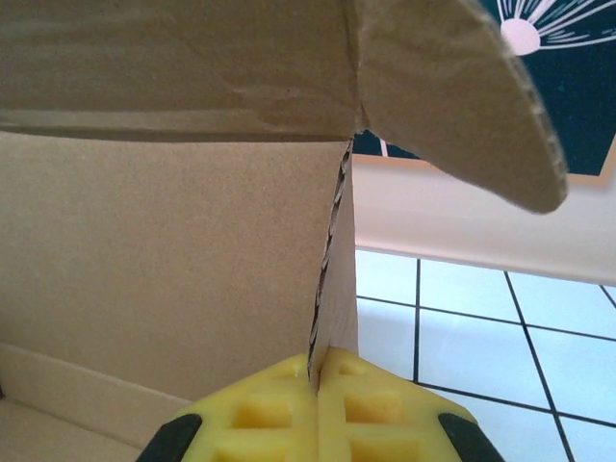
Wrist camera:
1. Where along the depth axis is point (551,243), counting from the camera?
46 cm or so.
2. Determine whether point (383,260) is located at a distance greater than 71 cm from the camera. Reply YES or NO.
NO
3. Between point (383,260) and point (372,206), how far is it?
I get 8 cm.
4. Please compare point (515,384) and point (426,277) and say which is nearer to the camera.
That would be point (515,384).
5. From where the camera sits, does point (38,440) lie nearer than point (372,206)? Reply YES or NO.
YES
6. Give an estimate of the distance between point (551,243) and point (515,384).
Straight line: 23 cm.
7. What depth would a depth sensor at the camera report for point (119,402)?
Roughly 22 cm from the viewpoint.
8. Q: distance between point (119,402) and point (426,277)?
They're about 33 cm apart.
